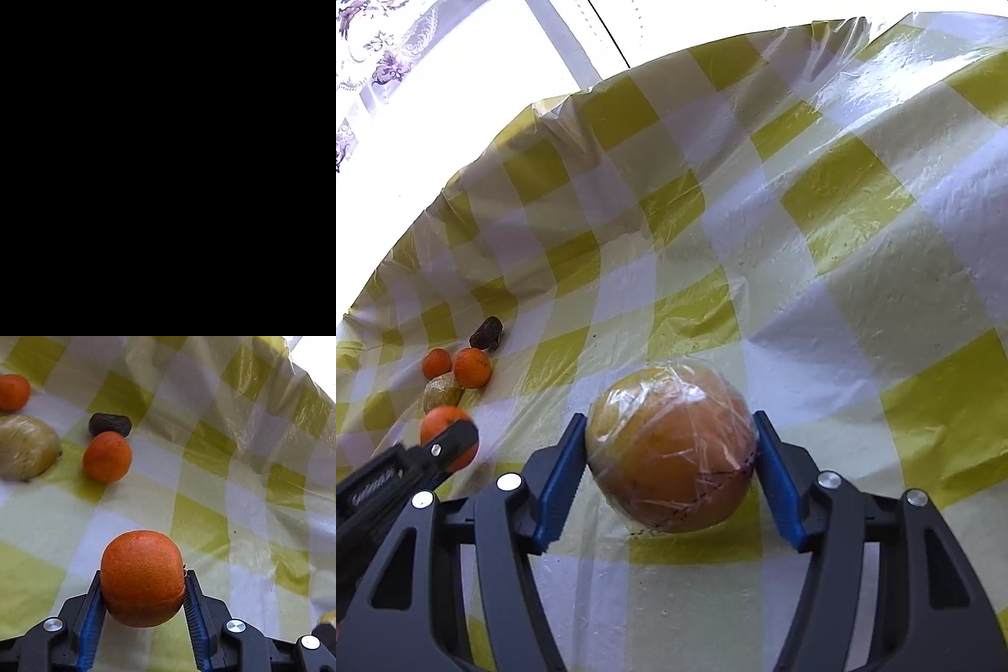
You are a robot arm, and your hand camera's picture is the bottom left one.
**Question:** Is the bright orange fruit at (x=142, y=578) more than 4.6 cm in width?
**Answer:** nope

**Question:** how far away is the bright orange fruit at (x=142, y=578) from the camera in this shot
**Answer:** 9.5 cm

